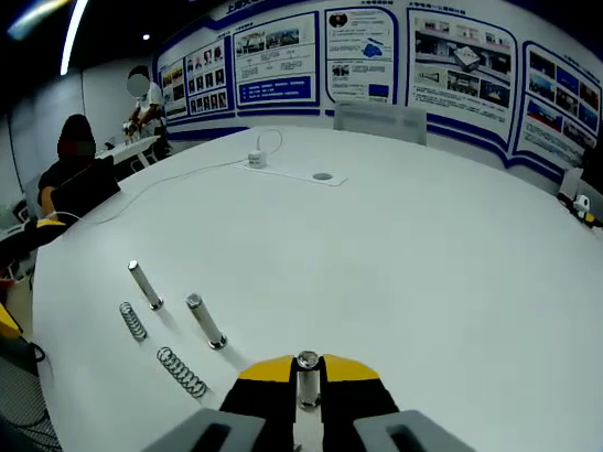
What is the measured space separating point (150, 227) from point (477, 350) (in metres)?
0.477

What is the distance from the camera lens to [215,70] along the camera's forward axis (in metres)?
2.455

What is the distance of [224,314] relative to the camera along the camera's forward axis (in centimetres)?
19.7

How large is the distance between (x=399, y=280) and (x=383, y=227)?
102mm

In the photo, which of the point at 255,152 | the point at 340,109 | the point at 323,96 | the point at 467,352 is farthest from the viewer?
the point at 323,96

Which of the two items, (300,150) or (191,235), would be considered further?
(300,150)

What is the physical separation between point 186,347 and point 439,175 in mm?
612

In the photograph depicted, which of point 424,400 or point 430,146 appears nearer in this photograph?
point 424,400

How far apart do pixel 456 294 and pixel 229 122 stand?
3228mm

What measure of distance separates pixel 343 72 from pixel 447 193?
1932mm

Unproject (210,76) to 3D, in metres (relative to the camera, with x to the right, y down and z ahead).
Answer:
(-1.269, -2.096, 2.554)

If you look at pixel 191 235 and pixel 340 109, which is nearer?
pixel 191 235

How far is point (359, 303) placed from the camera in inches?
7.98

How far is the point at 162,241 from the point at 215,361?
220 mm

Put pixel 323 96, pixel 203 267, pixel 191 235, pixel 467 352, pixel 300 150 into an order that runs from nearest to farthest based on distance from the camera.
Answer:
pixel 467 352 → pixel 203 267 → pixel 191 235 → pixel 300 150 → pixel 323 96

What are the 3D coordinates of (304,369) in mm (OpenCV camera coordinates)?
(1, 75, 105)

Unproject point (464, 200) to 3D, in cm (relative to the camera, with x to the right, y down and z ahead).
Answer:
(33.3, -6.2, 39.1)

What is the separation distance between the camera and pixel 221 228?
32.2cm

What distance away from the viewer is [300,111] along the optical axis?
2248 mm

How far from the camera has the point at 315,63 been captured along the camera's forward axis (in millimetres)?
1858

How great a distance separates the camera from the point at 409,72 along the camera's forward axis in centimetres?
147.6

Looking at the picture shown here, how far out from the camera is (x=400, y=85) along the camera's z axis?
158.7 cm

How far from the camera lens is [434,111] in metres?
1.545
